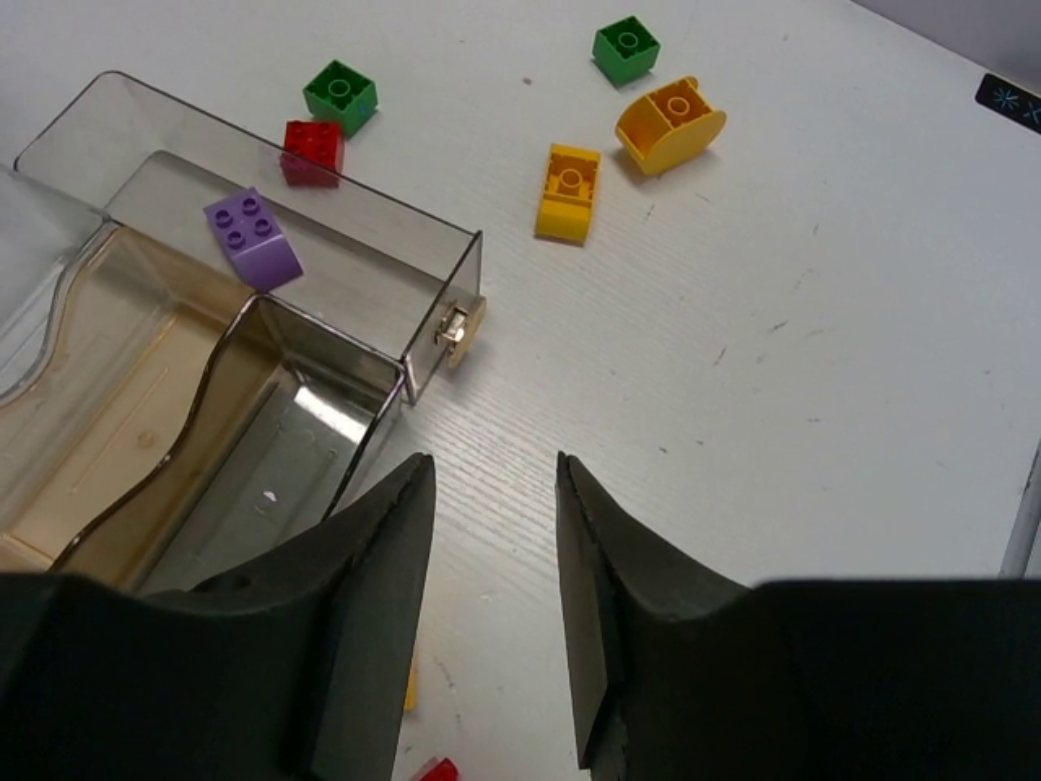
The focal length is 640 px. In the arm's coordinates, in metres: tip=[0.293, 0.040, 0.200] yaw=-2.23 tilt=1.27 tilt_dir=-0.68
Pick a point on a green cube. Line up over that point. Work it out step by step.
Green cube: at (342, 96)
Where the gripper would land: (475, 570)
Offset right in the image ≈ -0.093 m
Offset up in the image ≈ 0.278 m
Image right, in the arm's axes = (cos(yaw), sin(yaw)) = (cos(-2.23), sin(-2.23)) = (-0.612, -0.790)
Image up, in the arm's axes = (-sin(yaw), cos(yaw)) = (0.790, -0.612)
Move = offset right × image right + offset up × image up = -0.093 × (-0.612, -0.790) + 0.278 × (0.790, -0.612) = (0.277, -0.097) m
New position = tip + move = (0.293, 0.040) + (0.277, -0.097) = (0.570, -0.057) m
Distance to move = √(0.277² + (-0.097)²) = 0.293 m
Lined up already (within 0.02 m)? 0.293 ≥ 0.02, so no
